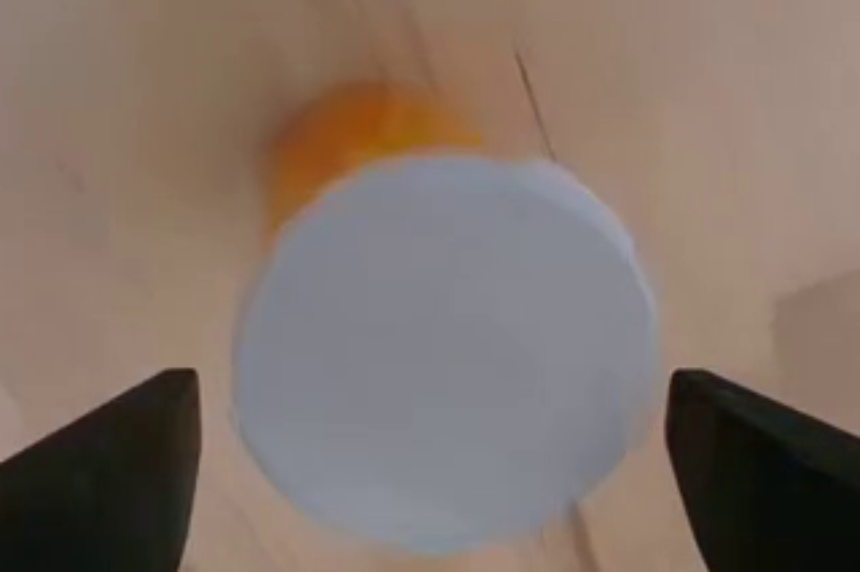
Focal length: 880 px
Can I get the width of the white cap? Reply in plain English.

4.3 centimeters or so.

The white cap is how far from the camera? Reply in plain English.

9.1 centimeters or so.

